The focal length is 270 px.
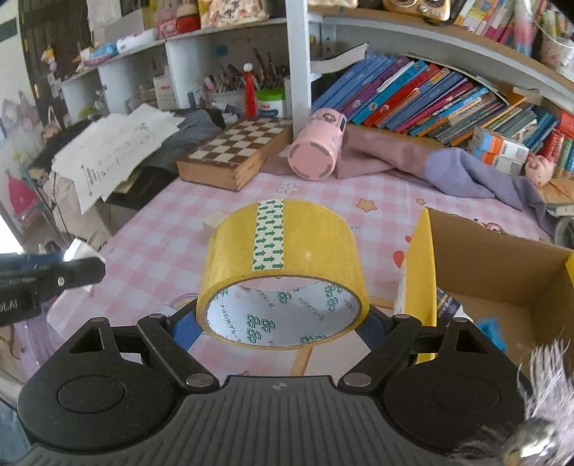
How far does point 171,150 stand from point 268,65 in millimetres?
450

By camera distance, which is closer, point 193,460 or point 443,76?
point 193,460

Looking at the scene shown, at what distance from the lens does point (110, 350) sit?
0.06 m

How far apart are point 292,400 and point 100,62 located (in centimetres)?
115.8

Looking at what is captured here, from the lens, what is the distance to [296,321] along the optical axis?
0.13 m

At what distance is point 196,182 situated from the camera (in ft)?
1.67

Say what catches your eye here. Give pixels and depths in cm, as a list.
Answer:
- open cardboard box (498,265): 23.8 cm

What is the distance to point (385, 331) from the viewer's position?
91mm

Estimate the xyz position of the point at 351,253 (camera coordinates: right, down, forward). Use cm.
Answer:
(3.0, 0.6, 10.7)

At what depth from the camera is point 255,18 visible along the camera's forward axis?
1.428ft

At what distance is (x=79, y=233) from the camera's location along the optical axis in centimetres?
64.0

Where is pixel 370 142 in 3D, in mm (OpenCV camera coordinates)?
(185, -195, 495)

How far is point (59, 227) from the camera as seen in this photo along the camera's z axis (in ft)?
2.12

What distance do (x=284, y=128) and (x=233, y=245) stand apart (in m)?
0.55

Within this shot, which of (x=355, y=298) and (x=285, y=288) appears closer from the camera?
(x=355, y=298)

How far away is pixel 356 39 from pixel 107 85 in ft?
3.03

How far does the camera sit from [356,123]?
60.3cm
